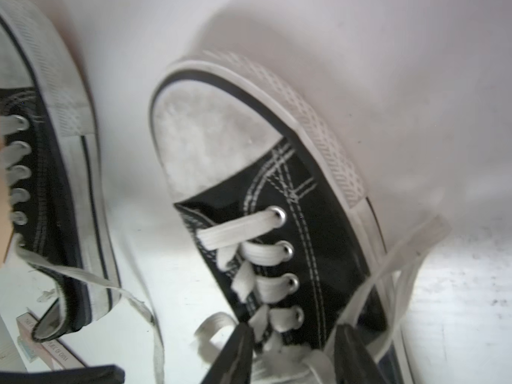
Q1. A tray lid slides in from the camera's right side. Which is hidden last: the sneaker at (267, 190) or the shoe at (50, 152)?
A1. The shoe

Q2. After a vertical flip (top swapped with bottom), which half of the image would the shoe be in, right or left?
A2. Left

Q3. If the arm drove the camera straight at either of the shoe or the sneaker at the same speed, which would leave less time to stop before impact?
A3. The sneaker

